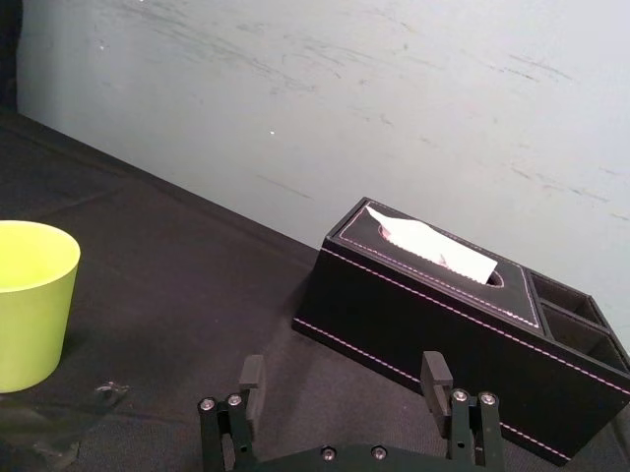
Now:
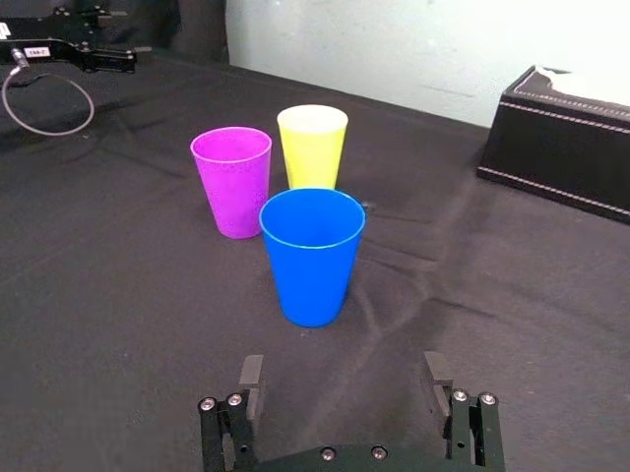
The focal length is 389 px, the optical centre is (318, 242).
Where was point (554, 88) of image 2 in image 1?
[383, 234]
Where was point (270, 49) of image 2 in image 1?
[87, 97]
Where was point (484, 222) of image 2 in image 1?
[289, 419]
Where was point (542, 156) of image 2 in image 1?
[367, 321]
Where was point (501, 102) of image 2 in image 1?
[324, 248]
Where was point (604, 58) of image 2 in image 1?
[430, 186]
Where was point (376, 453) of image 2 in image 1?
on the gripper
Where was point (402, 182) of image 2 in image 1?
[186, 338]
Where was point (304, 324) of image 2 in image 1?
out of view
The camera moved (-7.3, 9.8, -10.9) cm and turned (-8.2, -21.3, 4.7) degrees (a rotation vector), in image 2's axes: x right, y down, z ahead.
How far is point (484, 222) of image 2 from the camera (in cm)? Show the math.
Match in image 1: (289, 419)
Lens distortion: small
Corrected for the turn = (289, 419) rotated by (8.2, 21.3, -4.7) degrees = (448, 358)
Disparity in y = 358 - 222 = 136 px
Pixels from centre = 358 - 242 = 116 px
Depth = (focal length · move down - pixels from centre · move ahead) / disparity = (389 · 9.8 - 116 · (-10.9)) / 136 = (3812.2 - (-1264.4)) / 136 = 5076.6 / 136 = 37.3 cm
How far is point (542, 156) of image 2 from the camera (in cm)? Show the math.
Match in image 1: (367, 321)
Lens distortion: small
Corrected for the turn = (367, 321) rotated by (8.2, 21.3, -4.7) degrees = (531, 259)
Disparity in y = 259 - 156 = 103 px
Pixels from centre = 259 - 242 = 17 px
Depth = (focal length · move down - pixels from centre · move ahead) / disparity = (389 · 9.8 - 17 · (-10.9)) / 103 = (3812.2 - (-185.3)) / 103 = 3997.5 / 103 = 38.8 cm
